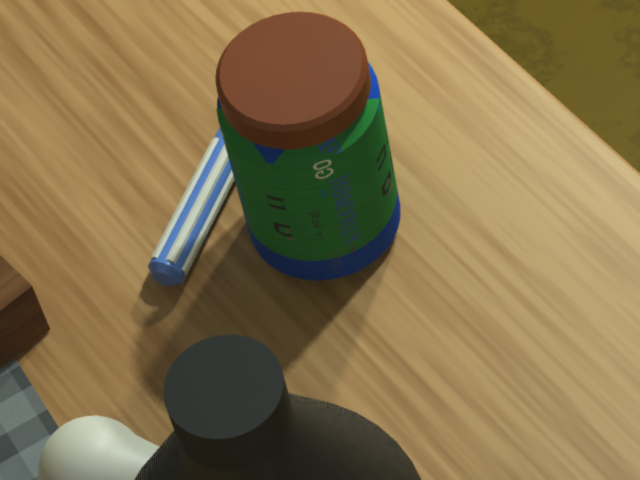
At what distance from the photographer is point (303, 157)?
89.3cm

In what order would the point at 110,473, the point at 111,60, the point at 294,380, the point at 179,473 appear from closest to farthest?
the point at 179,473, the point at 110,473, the point at 294,380, the point at 111,60

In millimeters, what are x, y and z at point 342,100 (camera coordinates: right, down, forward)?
(9, -53, 883)

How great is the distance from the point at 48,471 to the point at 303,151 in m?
0.156

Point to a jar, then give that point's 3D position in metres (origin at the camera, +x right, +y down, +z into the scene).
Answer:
(308,145), at (-0.004, -0.036, 0.888)

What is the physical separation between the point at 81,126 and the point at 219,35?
0.249ft

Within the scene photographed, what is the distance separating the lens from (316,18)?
2.979 feet

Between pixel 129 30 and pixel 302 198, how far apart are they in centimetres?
18.5

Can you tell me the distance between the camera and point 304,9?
3.449 ft

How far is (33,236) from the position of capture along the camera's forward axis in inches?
39.29

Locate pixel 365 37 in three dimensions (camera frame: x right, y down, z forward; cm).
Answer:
(2.0, -9.0, 103.7)

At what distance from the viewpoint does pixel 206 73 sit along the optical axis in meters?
1.037

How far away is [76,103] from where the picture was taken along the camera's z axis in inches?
40.84

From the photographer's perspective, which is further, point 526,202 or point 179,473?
point 526,202

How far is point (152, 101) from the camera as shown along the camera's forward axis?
1032 mm

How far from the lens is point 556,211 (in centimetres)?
96.9

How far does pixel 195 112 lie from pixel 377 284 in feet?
0.415

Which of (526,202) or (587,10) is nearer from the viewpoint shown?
(526,202)
